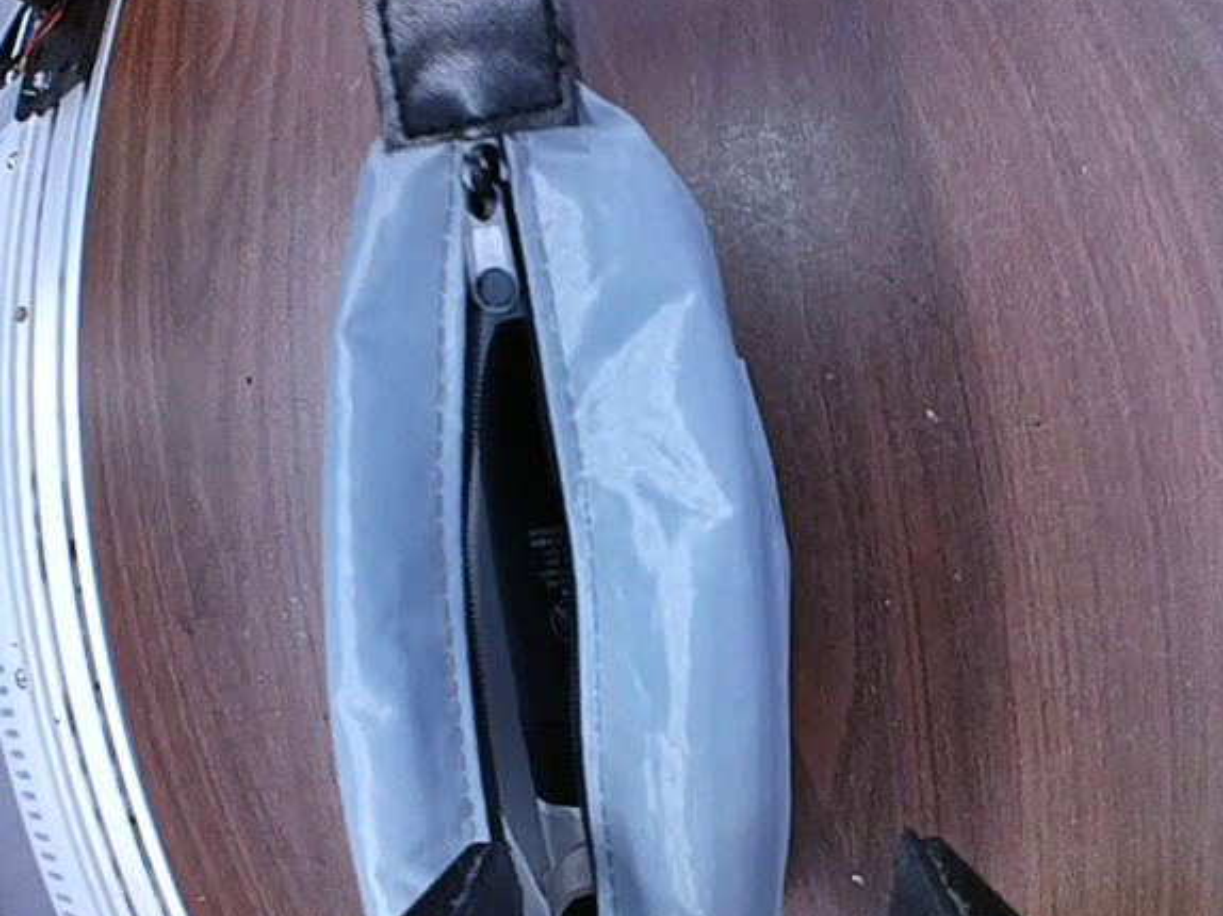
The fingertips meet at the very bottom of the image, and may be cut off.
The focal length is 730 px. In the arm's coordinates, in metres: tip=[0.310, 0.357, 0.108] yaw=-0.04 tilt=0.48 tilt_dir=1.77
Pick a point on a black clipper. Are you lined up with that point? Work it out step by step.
Black clipper: pixel (535, 606)
Spot straight below the gripper: (706, 872)
Error right in the image ~ -0.027 m
Error up in the image ~ 0.038 m
Image right, in the arm's axes = (cos(yaw), sin(yaw)) = (cos(-0.04), sin(-0.04)) = (0.999, -0.040)
Image up, in the arm's axes = (-sin(yaw), cos(yaw)) = (0.040, 0.999)
Move = error right * image right + error up * image up = -0.027 * (0.999, -0.040) + 0.038 * (0.040, 0.999) = (-0.025, 0.039) m
Goal = tip + move = (0.310, 0.357) + (-0.025, 0.039) = (0.285, 0.396) m
Length of the move = sqrt((-0.025)**2 + 0.039**2) = 0.046 m
Lined up (within 0.02 m)? 0.046 >= 0.02, so no
